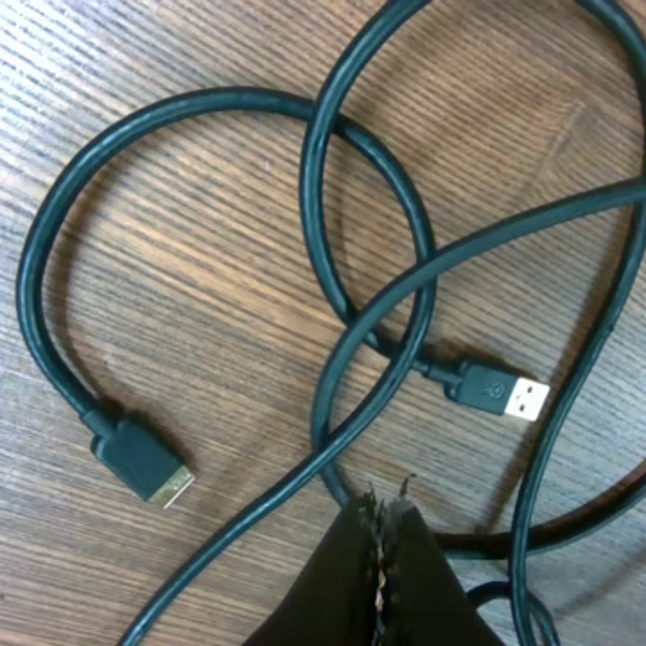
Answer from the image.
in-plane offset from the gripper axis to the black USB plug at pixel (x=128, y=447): left: 6.8 cm; down: 2.5 cm
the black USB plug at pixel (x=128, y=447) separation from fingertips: 9.0 cm
